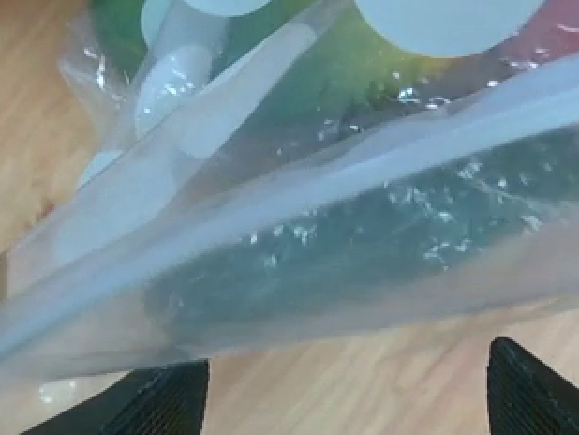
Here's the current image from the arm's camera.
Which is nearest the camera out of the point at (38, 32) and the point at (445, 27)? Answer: The point at (445, 27).
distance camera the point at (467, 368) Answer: Approx. 0.260 meters.
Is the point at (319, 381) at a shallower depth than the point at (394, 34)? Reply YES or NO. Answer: NO.
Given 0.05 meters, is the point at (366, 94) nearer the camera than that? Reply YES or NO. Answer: NO.
